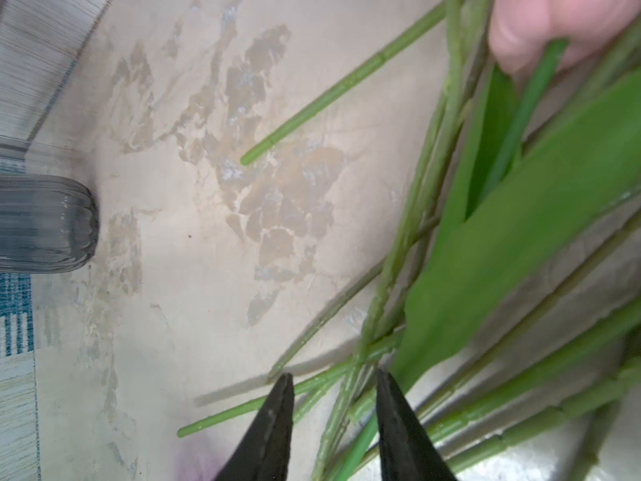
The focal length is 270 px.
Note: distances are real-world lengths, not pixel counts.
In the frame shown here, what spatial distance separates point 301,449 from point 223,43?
251mm

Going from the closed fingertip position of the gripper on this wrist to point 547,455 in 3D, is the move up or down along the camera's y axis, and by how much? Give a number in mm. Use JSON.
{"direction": "down", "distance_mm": 20}

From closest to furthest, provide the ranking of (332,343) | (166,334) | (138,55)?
(332,343) < (166,334) < (138,55)

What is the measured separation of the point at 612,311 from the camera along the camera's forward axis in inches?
3.16

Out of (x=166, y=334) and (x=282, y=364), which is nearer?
(x=282, y=364)

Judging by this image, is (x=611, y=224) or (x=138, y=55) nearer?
(x=611, y=224)

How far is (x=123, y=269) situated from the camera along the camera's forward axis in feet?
0.943

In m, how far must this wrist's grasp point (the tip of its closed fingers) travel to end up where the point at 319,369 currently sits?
0.055

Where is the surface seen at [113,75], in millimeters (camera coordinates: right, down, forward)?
(-222, -167, 303)

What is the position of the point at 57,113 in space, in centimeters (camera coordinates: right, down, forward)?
(-38.6, -17.6, 41.9)

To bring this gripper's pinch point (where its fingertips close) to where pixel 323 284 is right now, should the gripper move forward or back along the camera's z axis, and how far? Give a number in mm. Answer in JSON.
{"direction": "forward", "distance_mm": 50}

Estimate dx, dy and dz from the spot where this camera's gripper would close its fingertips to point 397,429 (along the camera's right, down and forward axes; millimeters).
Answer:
(16, -4, -26)

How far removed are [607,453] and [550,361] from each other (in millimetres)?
29

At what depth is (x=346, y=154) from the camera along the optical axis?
0.136 m

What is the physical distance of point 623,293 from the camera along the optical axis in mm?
79

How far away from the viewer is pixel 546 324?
0.295ft

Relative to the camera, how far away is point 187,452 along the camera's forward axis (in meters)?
0.221

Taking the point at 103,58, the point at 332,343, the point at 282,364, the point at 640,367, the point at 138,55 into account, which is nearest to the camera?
the point at 640,367

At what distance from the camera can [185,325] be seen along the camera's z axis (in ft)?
0.728

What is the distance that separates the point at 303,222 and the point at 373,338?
6.8 centimetres

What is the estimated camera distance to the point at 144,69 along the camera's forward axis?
262mm

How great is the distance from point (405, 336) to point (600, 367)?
0.199 ft

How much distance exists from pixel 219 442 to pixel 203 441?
0.067 ft

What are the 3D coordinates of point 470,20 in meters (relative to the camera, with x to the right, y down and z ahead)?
(0.059, -0.080, 0.101)

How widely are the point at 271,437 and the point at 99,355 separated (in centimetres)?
36.3

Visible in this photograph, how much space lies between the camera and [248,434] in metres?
0.069
